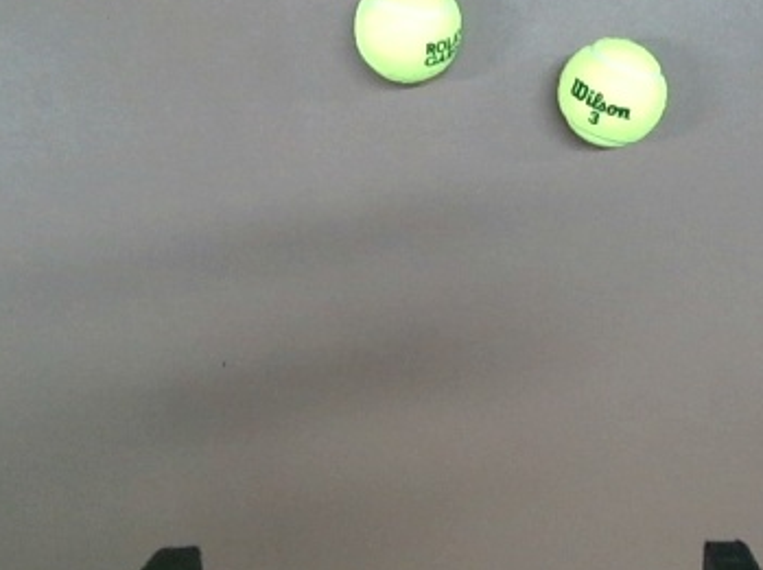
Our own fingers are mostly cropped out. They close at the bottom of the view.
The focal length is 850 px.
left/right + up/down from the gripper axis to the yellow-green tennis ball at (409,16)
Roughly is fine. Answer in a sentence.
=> It's 46 mm left and 159 mm up in the gripper's frame.
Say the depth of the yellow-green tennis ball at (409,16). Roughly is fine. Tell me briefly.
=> Approximately 507 mm.
